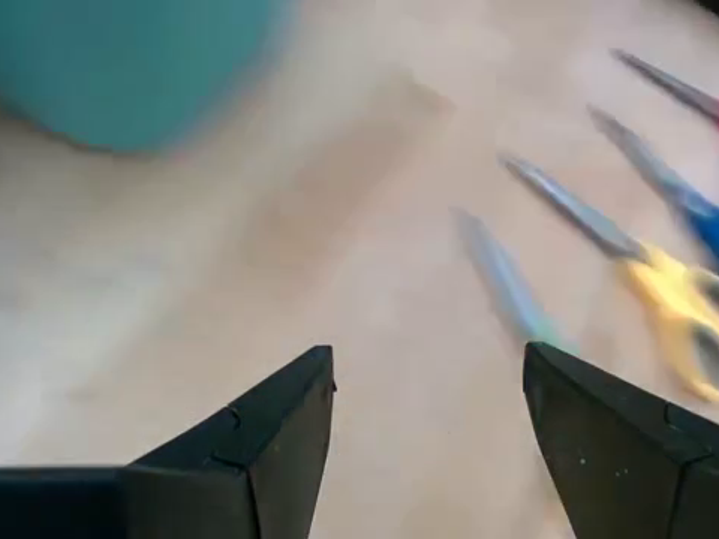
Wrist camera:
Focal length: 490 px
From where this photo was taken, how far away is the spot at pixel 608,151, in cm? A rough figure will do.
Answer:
33 cm
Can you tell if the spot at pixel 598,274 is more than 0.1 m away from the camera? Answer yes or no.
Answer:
yes
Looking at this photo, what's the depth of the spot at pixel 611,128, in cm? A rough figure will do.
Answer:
34 cm
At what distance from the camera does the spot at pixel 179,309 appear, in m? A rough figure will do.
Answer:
0.22 m
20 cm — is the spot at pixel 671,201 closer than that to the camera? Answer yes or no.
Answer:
no
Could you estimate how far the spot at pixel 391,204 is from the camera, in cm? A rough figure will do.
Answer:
27 cm
